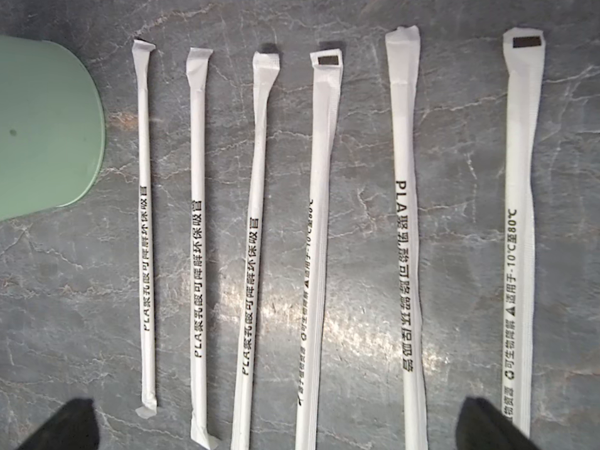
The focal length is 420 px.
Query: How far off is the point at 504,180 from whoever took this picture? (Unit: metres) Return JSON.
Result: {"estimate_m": 0.19}
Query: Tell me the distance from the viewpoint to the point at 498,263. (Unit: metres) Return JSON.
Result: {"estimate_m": 0.20}
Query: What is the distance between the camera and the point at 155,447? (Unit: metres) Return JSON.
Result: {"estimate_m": 0.30}
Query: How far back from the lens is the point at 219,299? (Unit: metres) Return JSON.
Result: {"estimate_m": 0.26}
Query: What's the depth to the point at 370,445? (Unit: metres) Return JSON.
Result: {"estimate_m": 0.24}
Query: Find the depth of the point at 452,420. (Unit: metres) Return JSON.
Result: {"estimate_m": 0.22}
